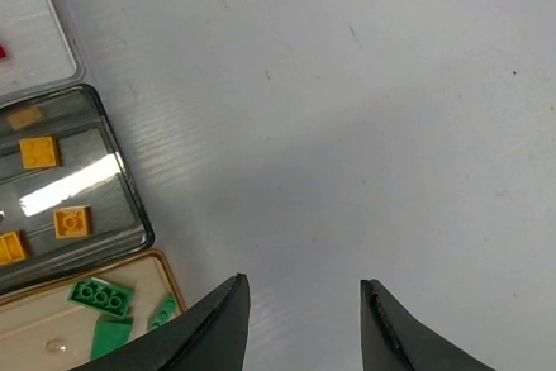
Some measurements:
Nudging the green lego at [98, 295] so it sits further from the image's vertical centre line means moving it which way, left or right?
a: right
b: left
b
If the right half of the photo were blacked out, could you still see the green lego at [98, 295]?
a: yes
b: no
a
